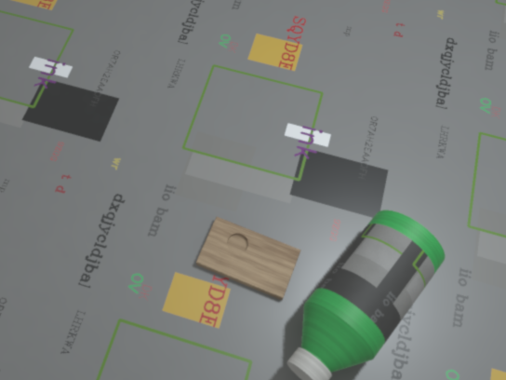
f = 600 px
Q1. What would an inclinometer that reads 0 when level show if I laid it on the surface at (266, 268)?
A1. 0°

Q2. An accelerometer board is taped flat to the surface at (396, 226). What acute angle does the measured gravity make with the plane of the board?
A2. 66°

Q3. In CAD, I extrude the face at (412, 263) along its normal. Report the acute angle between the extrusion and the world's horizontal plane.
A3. 68°

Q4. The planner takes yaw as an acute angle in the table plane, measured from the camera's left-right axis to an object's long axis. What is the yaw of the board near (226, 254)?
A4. 21°

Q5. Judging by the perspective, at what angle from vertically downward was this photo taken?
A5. 24°

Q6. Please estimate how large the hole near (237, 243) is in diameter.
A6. 2 centimeters

